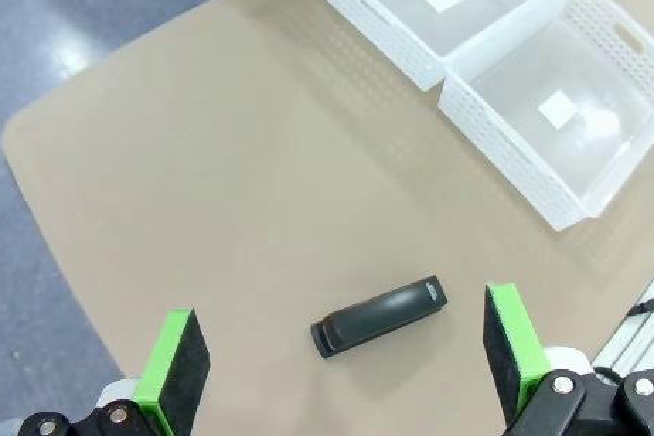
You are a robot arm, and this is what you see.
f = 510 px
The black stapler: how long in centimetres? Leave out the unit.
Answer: 11.8
